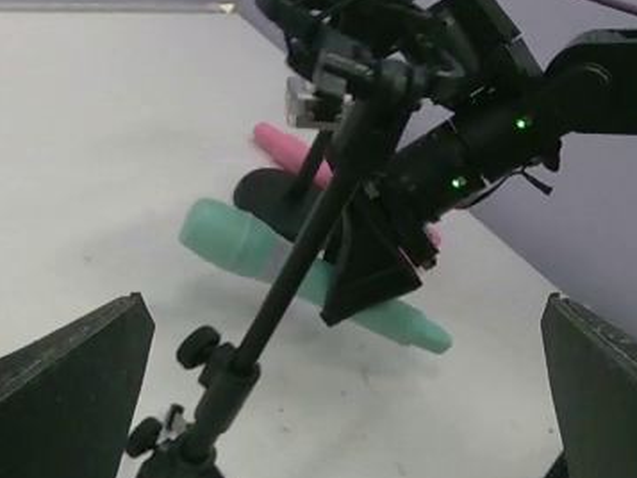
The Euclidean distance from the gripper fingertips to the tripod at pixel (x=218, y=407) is 181 mm.
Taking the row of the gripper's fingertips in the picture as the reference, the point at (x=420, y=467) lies below it.
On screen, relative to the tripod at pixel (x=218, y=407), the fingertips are higher.
